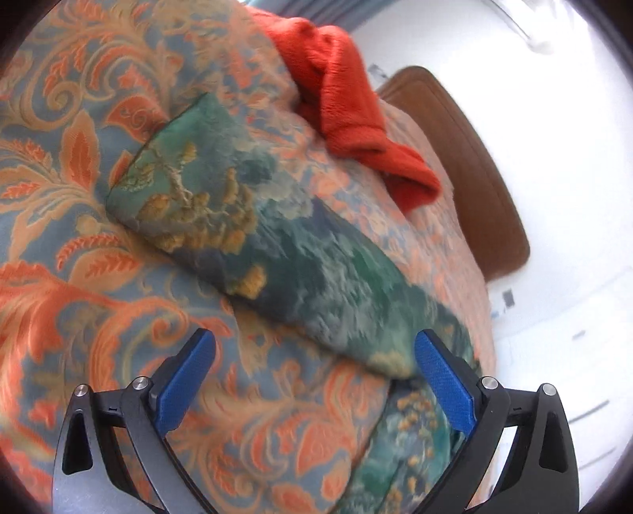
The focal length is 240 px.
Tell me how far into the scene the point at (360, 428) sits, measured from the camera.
208 mm
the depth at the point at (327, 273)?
216 mm
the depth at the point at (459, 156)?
1405 mm
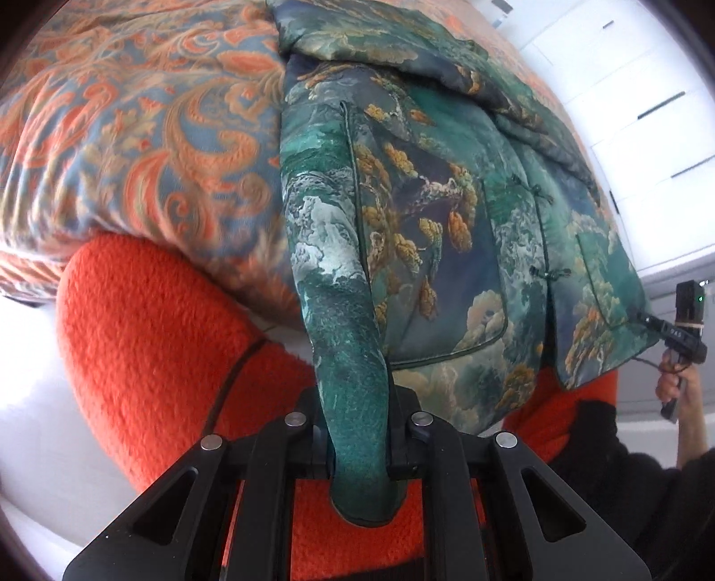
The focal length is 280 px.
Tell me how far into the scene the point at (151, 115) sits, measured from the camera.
108 mm
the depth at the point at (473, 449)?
61 mm
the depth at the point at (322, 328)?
82 mm
